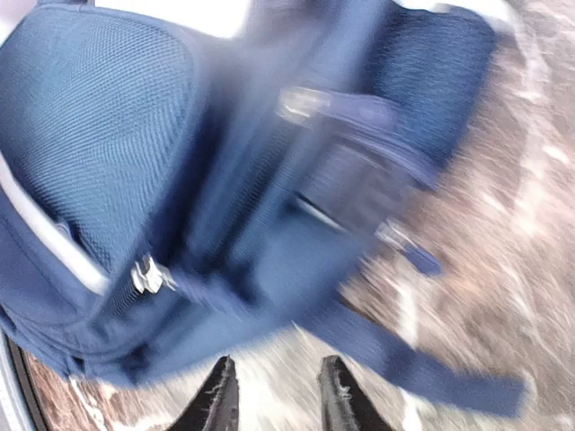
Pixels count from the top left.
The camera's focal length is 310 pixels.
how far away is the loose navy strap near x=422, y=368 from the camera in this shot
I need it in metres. 0.138 m or so.
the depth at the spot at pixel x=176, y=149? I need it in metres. 0.099 m from the camera.
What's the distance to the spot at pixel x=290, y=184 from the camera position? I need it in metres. The camera is 0.114 m from the spot at pixel x=290, y=184.
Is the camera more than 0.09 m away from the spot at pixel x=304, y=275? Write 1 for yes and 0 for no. 1
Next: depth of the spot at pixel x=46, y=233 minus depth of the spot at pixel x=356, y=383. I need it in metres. Looks like 0.035 m.
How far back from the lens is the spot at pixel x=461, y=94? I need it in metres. 0.099 m.
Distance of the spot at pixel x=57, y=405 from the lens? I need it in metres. It's roughly 0.204 m from the lens.
